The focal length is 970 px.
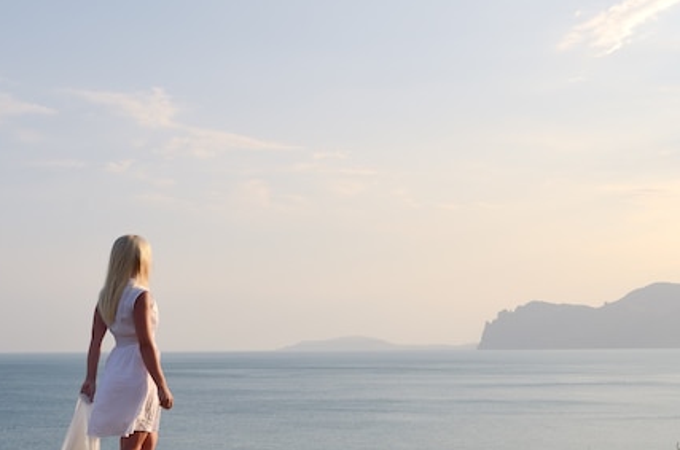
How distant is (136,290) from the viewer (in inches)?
268

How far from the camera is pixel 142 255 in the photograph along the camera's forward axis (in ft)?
22.6

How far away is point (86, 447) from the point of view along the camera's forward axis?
7.26 metres

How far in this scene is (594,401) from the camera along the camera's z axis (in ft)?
246

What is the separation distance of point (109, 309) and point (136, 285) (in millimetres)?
257

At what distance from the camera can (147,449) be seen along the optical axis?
23.2 feet

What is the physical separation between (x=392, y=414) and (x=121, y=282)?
61.1 m

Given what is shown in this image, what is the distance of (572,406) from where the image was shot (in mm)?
70618

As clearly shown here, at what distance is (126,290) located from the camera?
684 cm

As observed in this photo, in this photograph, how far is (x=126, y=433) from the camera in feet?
22.3

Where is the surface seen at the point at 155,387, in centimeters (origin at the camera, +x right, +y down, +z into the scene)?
(-133, 117, 694)

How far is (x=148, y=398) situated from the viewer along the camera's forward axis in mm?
6941

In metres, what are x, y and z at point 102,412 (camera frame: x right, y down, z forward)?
(-1.70, 1.34, 6.87)

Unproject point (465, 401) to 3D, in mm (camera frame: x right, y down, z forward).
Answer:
(10234, 14396, 78279)
